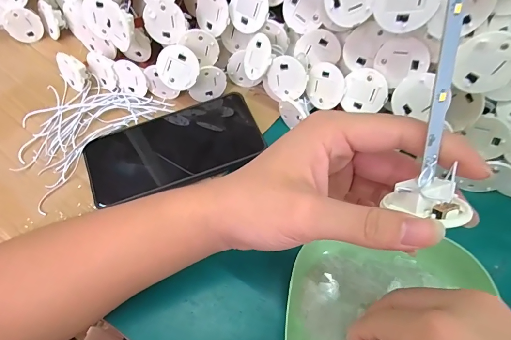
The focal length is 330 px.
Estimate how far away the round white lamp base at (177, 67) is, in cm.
30.3
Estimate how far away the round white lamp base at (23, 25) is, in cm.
37.1
